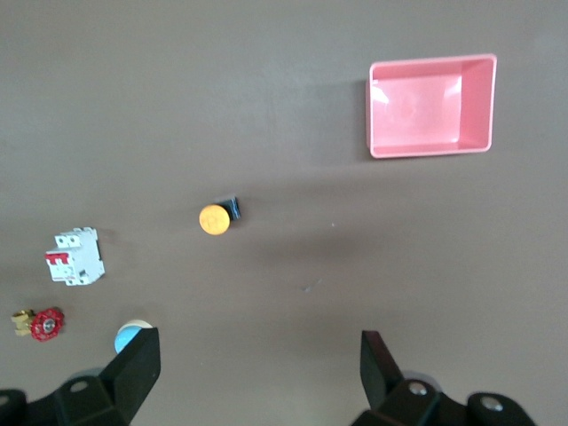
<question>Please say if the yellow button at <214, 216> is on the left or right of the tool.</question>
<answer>left</answer>
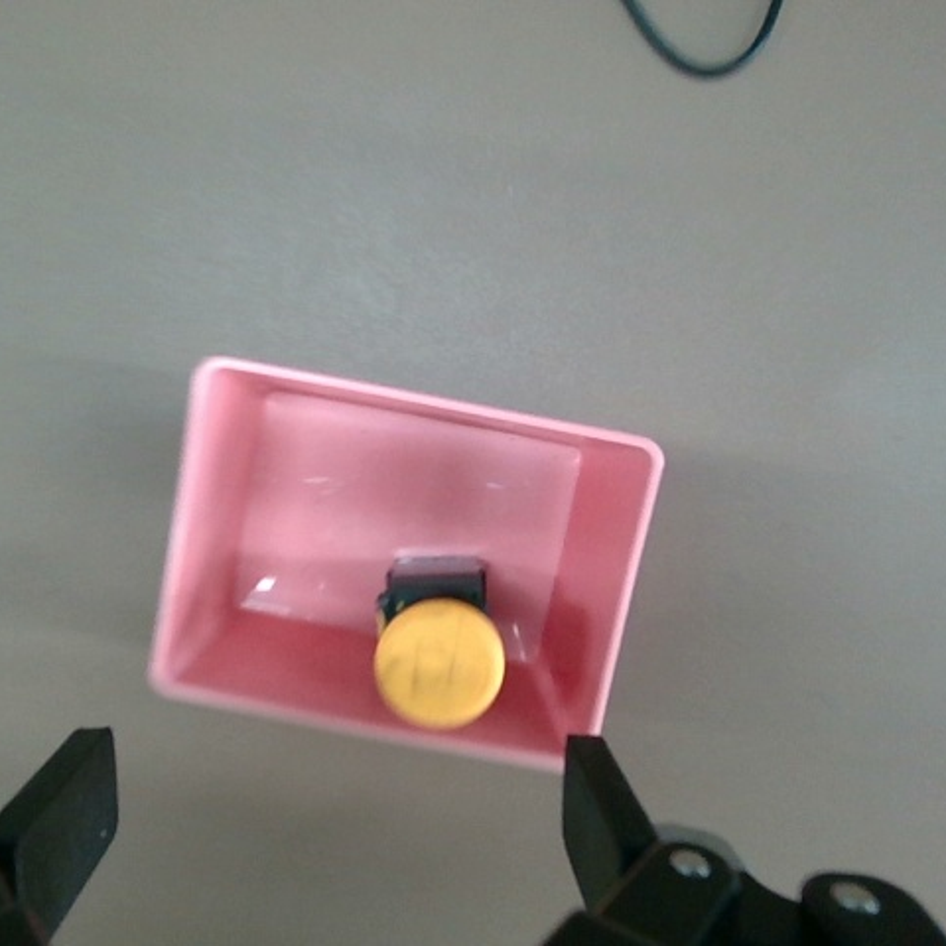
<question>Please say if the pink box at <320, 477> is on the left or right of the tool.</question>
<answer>left</answer>
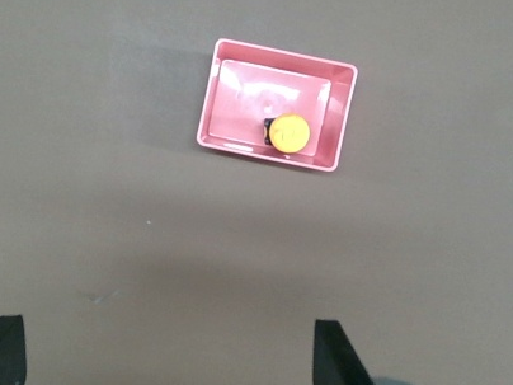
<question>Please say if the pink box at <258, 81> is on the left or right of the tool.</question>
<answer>right</answer>
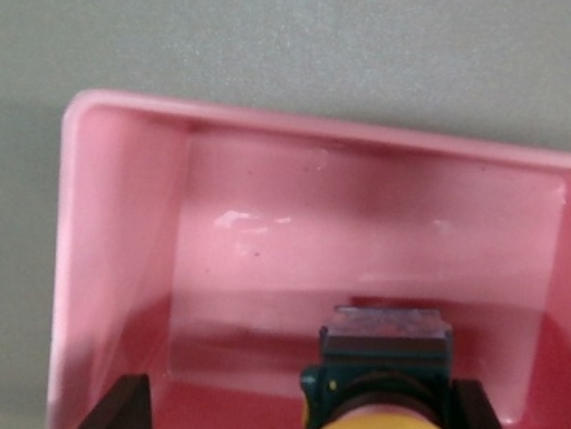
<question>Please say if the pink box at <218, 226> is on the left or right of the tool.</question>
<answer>left</answer>
